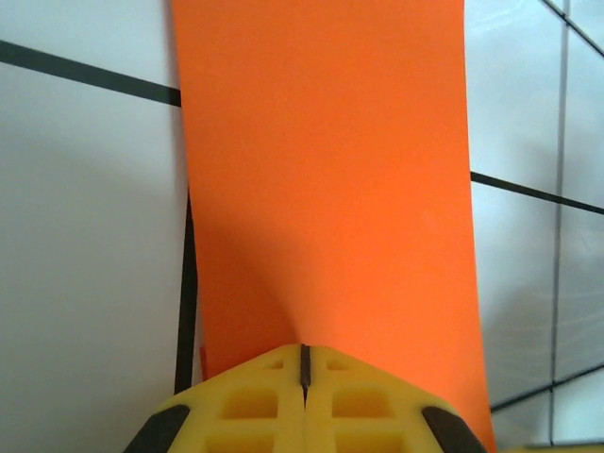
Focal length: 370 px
- pointing at the thin orange-red paper sheet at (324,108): required horizontal and vertical move
Measure in millimetres. Answer in JSON. Positive means right and up.
- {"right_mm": 5, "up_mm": 57}
- what is distance of the thin orange-red paper sheet to the camera
Measure in millimetres. Answer in JSON.
- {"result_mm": 99}
